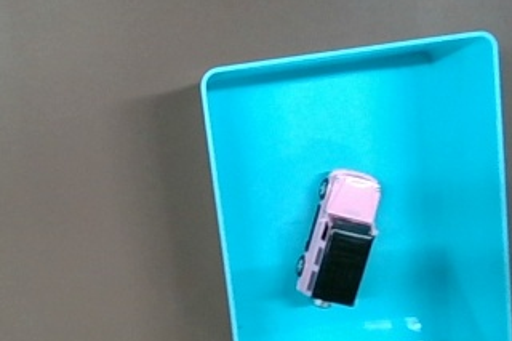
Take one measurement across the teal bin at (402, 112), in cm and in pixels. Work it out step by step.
Real size ≈ 25.5 cm
Edge pixels: (223, 251), (505, 215)
Size in the image = √((505 - 223)² + (251 - 215)²) = 284 px
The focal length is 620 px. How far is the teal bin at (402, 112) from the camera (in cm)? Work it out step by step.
Depth = focal length · real size / size in the image = 620 · 25.5 / 284 = 55.7 cm
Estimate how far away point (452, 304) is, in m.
0.62
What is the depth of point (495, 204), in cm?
52.3
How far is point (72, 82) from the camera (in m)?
0.59
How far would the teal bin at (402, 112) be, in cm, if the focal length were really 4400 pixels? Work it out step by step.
Depth = focal length · real size / size in the image = 4400 · 25.5 / 284 = 395.1 cm
